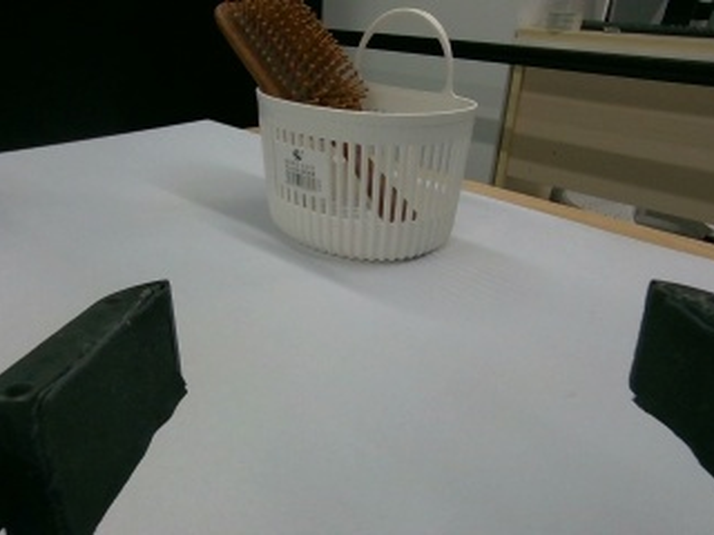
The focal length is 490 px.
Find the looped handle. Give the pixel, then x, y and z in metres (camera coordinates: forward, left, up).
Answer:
(402, 43), at (1.246, -0.118, 0.579)

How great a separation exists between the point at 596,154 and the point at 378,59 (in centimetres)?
77.2

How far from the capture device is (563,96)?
132.9 centimetres

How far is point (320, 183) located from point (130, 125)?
3.154ft

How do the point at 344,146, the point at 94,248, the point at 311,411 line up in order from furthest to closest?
the point at 94,248 → the point at 344,146 → the point at 311,411

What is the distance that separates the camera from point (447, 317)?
0.28m

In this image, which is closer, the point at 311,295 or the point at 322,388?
the point at 322,388

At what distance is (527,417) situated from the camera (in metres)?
0.21

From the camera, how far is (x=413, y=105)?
37.1cm

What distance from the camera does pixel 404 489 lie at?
0.18 m

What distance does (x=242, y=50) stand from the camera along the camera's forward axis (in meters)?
0.35

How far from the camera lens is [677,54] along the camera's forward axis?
3.633ft

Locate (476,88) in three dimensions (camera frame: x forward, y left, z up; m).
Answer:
(1.459, -0.361, 0.543)

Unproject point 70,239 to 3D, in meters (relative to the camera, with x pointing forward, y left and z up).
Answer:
(0.349, 0.207, 0.020)

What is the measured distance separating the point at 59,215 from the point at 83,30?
0.77 m

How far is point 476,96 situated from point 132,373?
1.54 meters

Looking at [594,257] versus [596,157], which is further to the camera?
[596,157]

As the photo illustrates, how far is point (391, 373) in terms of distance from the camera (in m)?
0.24
